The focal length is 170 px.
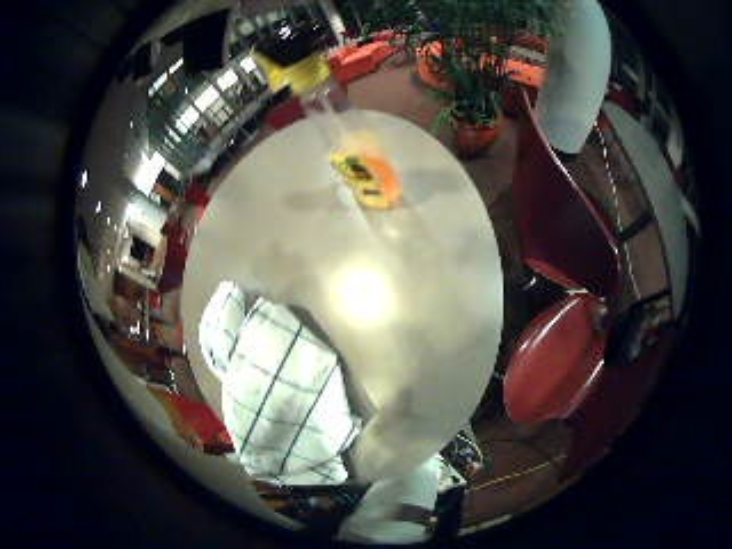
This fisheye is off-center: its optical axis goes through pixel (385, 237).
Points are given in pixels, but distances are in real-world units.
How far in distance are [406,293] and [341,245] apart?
11.4 cm

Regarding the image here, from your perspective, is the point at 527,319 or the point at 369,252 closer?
the point at 369,252

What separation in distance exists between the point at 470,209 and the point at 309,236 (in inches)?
9.67

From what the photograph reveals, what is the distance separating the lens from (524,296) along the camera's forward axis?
720 millimetres

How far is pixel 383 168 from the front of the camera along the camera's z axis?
0.188 m

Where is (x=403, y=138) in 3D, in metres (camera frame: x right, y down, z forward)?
(0.025, -0.178, 0.307)

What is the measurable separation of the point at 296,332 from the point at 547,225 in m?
0.462

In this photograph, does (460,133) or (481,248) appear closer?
(481,248)

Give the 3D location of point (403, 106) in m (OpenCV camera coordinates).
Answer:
(0.163, -1.542, 1.845)

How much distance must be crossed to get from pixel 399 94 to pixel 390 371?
2.779 metres

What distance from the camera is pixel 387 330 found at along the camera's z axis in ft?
0.598

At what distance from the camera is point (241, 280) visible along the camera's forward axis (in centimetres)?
27.2

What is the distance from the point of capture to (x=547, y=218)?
0.876ft

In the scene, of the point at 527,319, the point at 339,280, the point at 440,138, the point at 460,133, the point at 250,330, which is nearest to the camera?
the point at 250,330

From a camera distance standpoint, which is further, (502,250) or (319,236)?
(502,250)

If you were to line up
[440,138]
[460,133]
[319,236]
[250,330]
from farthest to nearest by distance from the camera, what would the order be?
1. [440,138]
2. [460,133]
3. [319,236]
4. [250,330]

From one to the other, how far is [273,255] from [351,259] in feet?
0.535

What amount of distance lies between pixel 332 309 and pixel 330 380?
9.0 cm

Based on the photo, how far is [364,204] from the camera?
26.0 centimetres

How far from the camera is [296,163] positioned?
0.374 meters

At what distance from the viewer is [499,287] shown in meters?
0.171

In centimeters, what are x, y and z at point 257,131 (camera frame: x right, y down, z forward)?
(-299.1, -223.3, 288.6)

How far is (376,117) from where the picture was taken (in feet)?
1.197
